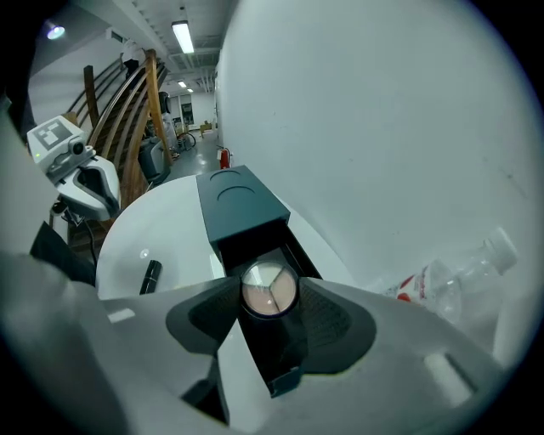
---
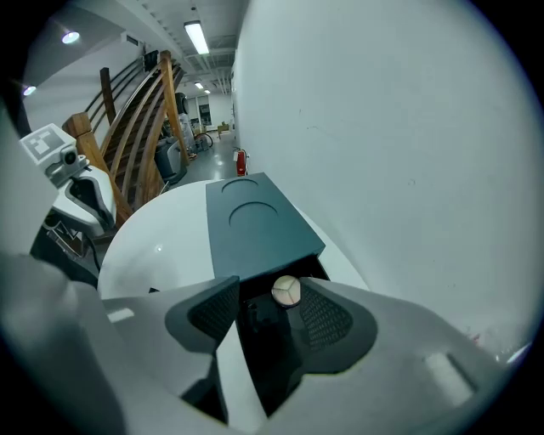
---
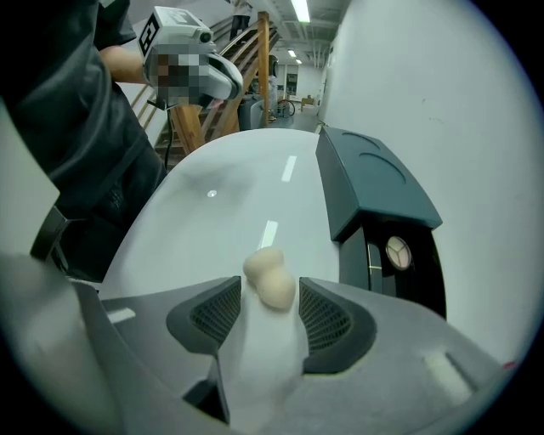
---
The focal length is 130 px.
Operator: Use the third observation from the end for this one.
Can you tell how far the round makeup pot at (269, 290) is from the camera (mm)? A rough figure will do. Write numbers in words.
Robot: One hundred nine millimetres.
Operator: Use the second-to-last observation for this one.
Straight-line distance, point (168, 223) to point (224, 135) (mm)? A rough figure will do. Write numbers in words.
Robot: Five thousand one hundred sixty-seven millimetres.
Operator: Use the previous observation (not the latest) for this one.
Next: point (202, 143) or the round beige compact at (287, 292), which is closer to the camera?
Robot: The round beige compact at (287, 292).
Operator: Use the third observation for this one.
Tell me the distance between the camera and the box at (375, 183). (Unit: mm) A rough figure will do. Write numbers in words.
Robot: One hundred twenty-five millimetres.
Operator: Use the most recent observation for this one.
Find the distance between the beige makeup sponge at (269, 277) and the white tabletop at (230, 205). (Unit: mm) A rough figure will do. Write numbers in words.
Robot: One hundred twenty-nine millimetres.
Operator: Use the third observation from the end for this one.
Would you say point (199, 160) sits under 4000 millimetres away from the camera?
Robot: Yes.
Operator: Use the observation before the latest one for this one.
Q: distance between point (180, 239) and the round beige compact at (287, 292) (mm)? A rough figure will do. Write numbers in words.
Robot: Two hundred fifty-three millimetres.
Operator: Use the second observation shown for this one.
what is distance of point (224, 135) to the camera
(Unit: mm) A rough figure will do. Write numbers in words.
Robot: Four thousand two hundred twenty-four millimetres.
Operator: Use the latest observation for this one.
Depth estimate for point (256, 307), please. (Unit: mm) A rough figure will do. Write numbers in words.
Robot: One hundred fifteen millimetres.
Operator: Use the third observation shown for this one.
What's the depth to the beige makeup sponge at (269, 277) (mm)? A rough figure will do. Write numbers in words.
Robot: One hundred nine millimetres.
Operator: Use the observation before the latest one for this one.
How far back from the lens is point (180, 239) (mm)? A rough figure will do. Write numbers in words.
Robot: Two hundred fifty-seven millimetres.
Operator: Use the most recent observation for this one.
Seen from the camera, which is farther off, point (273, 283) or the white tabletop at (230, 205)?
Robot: The white tabletop at (230, 205).
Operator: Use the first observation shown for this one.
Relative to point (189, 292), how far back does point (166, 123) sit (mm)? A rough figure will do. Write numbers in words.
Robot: One thousand eight hundred eighty-three millimetres.
